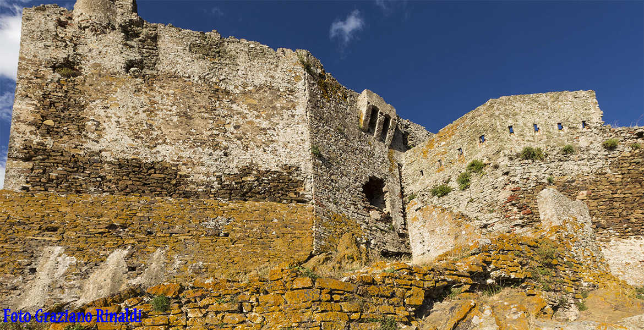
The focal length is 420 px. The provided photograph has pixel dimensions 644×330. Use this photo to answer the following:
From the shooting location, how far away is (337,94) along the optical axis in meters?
16.0

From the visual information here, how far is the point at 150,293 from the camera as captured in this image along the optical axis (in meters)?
7.01

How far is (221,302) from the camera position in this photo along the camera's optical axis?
7.00 metres

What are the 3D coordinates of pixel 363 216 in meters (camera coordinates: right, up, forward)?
(1.34, -1.68, 13.78)

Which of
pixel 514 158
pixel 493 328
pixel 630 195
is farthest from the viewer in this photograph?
pixel 514 158

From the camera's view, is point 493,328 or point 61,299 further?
point 61,299

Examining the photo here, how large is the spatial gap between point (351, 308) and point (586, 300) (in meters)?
5.17

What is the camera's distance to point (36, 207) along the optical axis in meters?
10.0

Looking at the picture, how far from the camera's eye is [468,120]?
14.6 m

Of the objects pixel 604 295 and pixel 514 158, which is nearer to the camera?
pixel 604 295

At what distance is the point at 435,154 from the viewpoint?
15352mm

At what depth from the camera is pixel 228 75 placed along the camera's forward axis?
45.8 ft

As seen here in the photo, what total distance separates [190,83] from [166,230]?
196 inches

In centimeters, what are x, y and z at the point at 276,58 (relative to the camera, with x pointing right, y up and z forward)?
(-162, 375, 1485)

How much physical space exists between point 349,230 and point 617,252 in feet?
22.3

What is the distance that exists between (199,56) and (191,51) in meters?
0.31

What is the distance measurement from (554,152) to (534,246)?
384 cm

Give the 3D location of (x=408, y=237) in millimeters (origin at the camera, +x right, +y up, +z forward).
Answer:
(3015, -2537, 14664)

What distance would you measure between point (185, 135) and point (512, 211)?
955 centimetres

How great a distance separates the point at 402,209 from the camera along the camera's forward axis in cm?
1535

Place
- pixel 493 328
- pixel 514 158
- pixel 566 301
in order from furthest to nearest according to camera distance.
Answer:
pixel 514 158, pixel 566 301, pixel 493 328

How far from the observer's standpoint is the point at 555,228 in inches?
392
